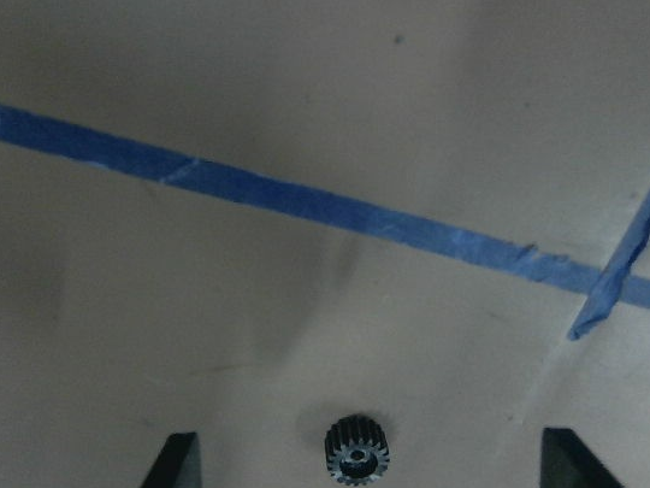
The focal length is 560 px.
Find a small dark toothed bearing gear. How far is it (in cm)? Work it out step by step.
Location: (356, 444)
Edge pixels: (354, 416), (360, 484)
Span in the image = sqrt((360 - 354)^2 + (484 - 416)^2) = 68 px
True span ≈ 2.3 cm
Depth = focal length * true span / span in the image = 560 * 2.3 / 68 = 18.9 cm
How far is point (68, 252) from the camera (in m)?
0.162
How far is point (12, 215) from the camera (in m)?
0.156
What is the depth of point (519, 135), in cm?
15.8
